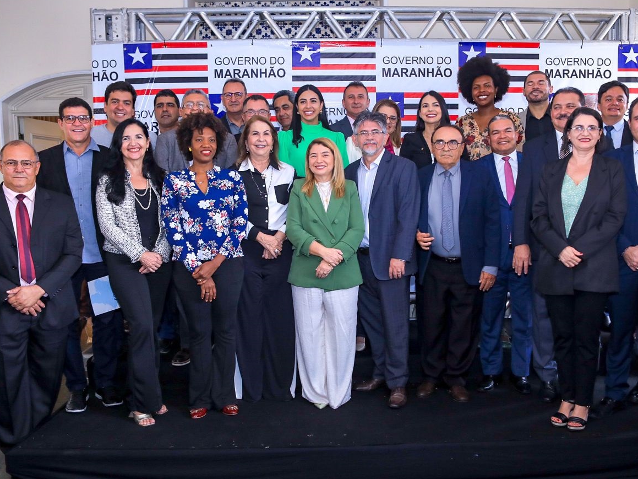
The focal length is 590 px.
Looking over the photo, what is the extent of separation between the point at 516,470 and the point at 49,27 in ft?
23.2

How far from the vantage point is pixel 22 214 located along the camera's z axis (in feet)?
9.98

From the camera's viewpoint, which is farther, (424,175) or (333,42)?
(333,42)

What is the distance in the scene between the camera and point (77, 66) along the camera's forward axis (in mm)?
7248

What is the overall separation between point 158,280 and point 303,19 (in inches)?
136

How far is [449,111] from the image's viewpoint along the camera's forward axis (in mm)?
5713

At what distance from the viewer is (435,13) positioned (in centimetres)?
553

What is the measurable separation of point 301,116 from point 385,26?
3992 millimetres

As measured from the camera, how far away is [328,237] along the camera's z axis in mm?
3210

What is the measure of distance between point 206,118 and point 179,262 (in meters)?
0.78

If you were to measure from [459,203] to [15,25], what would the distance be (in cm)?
631

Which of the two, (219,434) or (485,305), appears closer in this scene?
(219,434)

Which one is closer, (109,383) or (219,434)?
(219,434)

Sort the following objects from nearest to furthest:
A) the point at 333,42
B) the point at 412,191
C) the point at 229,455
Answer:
1. the point at 229,455
2. the point at 412,191
3. the point at 333,42

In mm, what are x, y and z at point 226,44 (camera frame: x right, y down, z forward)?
(-847, -1794, 5521)

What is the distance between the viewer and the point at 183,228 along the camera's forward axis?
3.10 metres

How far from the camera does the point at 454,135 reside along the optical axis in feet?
10.9

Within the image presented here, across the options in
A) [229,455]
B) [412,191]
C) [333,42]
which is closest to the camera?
[229,455]

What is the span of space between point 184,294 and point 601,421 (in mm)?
2293

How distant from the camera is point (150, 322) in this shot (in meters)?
3.15

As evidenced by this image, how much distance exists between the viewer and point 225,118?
4644 mm

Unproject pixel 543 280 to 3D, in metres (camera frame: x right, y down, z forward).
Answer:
(1.16, 0.21, 2.98)

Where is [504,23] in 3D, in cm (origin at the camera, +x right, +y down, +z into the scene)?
(174, -202, 546)
